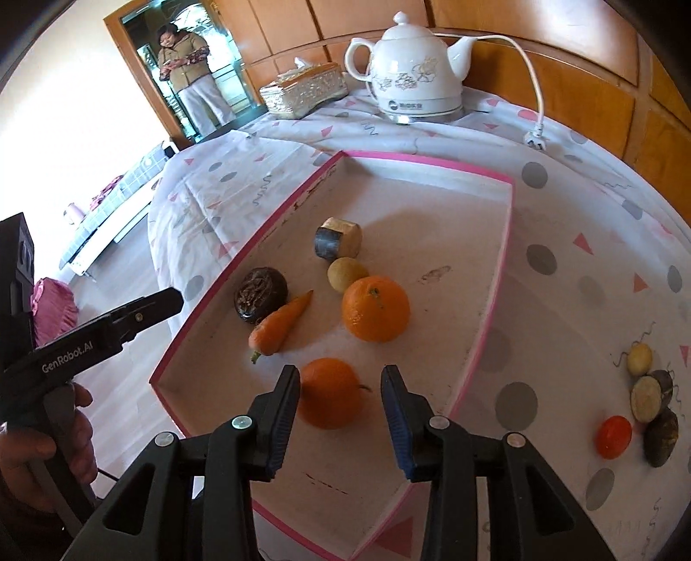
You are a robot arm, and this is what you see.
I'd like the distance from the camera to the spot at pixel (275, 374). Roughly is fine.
About 7 in from the camera.
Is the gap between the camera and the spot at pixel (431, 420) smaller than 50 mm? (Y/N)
N.
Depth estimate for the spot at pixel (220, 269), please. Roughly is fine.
Its depth is about 10 in.
